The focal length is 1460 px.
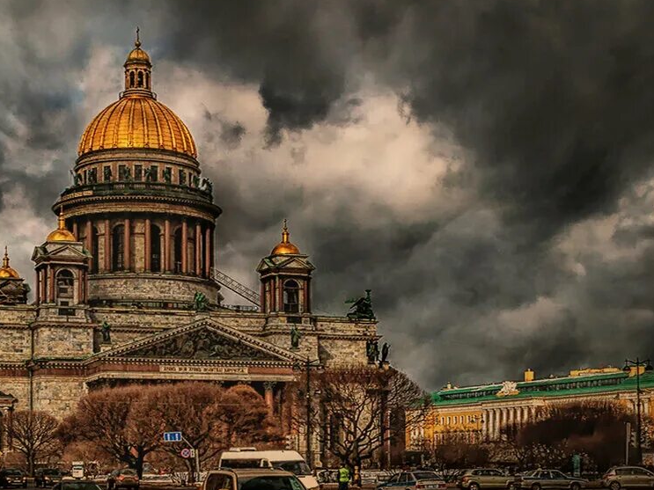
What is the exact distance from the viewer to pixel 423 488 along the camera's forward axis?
69.0m

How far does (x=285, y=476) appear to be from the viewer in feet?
111

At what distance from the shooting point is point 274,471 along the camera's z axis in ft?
112

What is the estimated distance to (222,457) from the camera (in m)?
57.5

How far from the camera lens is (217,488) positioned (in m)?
34.7
